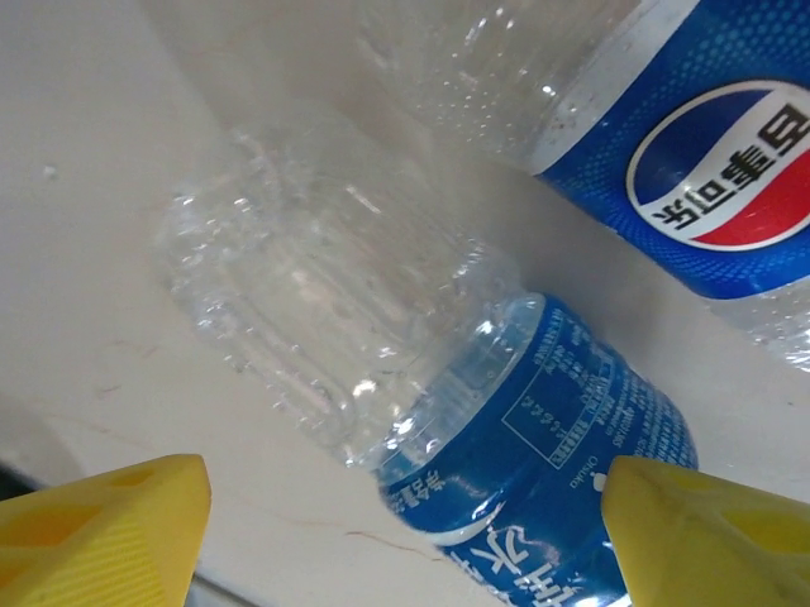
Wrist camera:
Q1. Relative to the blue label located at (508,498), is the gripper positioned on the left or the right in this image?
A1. Left.

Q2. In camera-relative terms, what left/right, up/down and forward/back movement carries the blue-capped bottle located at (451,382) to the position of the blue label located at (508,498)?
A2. Right: 1.1 centimeters, then down: 2.2 centimeters, then back: 0.4 centimeters.

